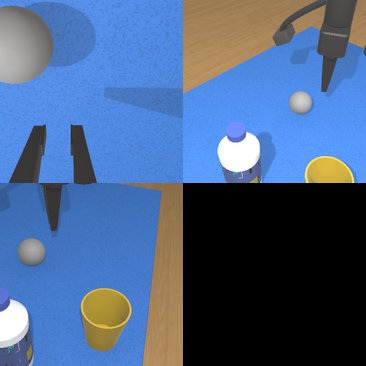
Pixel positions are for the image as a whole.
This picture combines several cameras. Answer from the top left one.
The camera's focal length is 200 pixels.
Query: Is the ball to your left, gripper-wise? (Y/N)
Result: Y
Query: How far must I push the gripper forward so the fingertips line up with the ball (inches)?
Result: 0.4
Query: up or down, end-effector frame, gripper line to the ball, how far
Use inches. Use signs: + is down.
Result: -2.4
